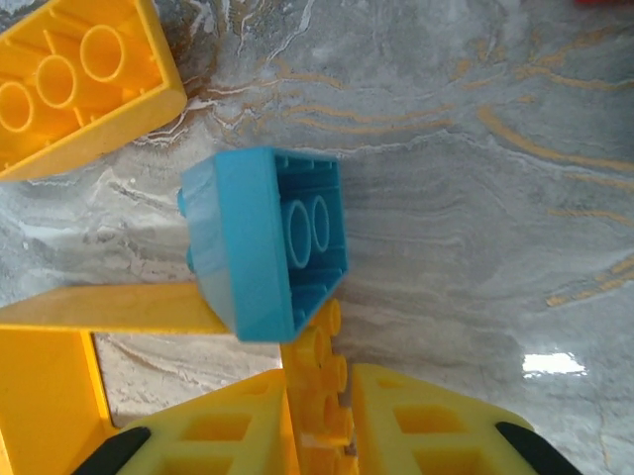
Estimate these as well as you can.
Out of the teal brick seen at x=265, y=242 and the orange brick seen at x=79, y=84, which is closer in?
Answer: the teal brick
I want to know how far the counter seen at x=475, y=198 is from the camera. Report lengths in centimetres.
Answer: about 10 cm
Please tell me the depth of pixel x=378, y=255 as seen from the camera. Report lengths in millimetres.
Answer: about 104 mm
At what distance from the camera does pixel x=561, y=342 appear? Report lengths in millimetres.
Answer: about 96 mm
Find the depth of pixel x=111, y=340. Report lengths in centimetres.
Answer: about 13 cm
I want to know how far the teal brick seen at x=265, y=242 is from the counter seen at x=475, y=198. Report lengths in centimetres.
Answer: about 6 cm
